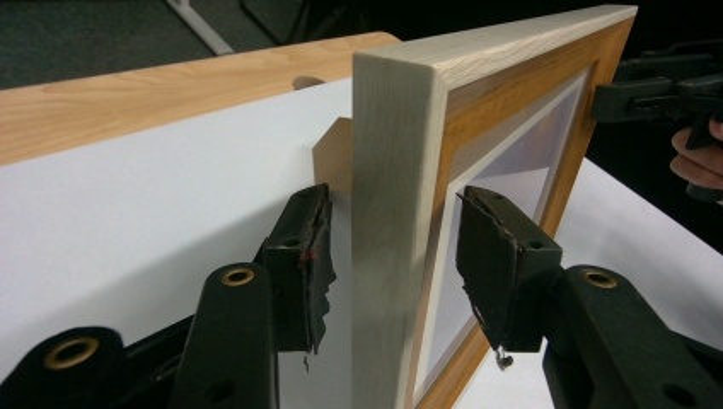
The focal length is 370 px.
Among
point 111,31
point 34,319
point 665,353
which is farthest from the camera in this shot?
point 111,31

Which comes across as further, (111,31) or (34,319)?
(111,31)

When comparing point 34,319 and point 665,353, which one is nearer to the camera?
point 665,353

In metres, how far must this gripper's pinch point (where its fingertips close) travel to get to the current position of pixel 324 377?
0.139

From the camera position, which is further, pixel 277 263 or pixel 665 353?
pixel 277 263

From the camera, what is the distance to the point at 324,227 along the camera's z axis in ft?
0.294

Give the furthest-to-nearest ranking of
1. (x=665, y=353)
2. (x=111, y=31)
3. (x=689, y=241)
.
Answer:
(x=111, y=31), (x=689, y=241), (x=665, y=353)

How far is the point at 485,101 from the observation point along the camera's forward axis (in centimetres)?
9.7

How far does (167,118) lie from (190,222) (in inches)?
5.15

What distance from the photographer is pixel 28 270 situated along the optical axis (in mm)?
194

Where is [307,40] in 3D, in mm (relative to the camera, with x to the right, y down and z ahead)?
(-224, -687, 1536)

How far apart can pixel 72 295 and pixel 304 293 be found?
188 mm

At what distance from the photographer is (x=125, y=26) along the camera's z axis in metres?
1.374

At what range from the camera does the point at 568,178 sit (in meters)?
0.279

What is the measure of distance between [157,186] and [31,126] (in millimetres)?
114

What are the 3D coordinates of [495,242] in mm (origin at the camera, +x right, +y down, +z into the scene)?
(29, 8, 79)

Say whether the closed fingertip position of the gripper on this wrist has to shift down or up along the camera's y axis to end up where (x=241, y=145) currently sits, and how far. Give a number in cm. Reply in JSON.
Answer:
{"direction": "up", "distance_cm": 5.6}

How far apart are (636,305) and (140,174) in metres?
0.280

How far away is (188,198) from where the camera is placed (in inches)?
10.08

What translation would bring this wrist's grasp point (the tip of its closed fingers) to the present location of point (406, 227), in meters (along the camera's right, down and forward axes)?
(0.000, -0.003, -0.035)

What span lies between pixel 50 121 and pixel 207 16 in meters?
1.582

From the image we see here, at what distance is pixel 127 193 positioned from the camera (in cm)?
24.2

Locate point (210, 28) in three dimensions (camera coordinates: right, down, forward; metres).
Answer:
(-0.613, -0.719, 1.493)

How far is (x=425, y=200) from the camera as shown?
0.075m

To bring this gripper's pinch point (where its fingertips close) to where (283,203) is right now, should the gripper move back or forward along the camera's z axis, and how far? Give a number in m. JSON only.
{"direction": "forward", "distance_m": 0.168}

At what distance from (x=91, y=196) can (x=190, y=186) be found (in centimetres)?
5.8

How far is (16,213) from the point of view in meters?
0.210
